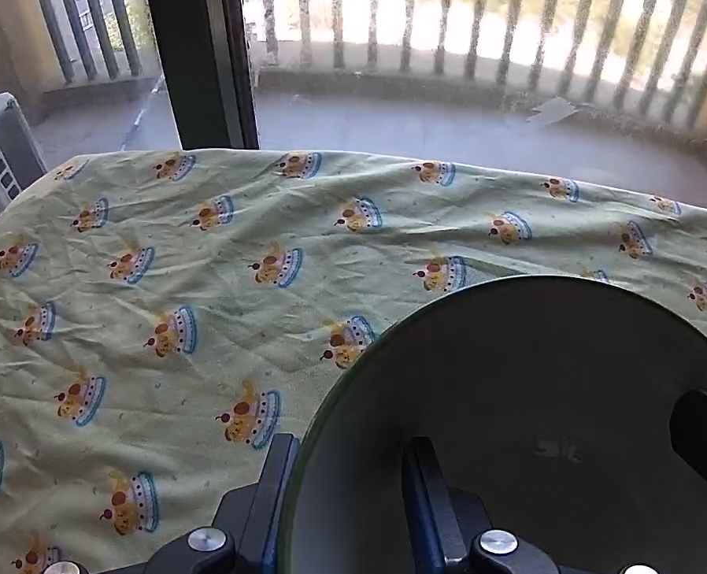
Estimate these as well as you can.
<question>Checking: how far is the spot at pixel x=364, y=249 from my camera right now?</question>
<answer>34.6 cm</answer>
<question>Find the difference in distance from the camera, the spot at pixel x=611, y=249 versus the spot at pixel x=465, y=549.</question>
<answer>27.9 cm</answer>
<question>Is the spot at pixel x=249, y=26 nearer the camera than the spot at pixel x=131, y=442, or is it the reverse?</question>
<answer>The spot at pixel x=131, y=442</answer>
